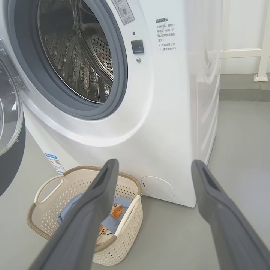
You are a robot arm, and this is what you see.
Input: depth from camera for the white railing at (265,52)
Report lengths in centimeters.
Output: 98.8 cm
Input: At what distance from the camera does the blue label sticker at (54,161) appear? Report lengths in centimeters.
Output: 76.0 cm
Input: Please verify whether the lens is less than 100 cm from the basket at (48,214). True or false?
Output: true
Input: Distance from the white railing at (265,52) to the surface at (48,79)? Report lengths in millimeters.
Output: 1100 mm
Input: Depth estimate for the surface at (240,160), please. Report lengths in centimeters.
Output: 67.8 cm
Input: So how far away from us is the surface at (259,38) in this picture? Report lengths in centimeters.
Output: 101.7 cm
